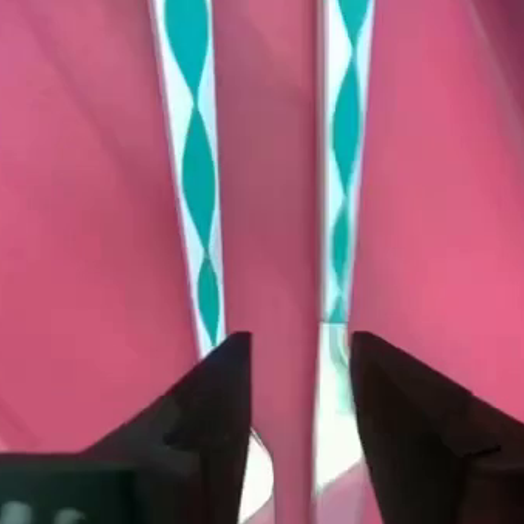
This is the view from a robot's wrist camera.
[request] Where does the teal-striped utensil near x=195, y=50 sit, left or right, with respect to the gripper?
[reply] It's left for the teal-striped utensil near x=195, y=50.
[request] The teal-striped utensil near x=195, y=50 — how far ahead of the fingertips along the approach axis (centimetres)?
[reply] I'd say 3.7 centimetres.
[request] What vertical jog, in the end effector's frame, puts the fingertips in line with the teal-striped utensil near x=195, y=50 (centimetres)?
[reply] Shift 6.3 centimetres up.
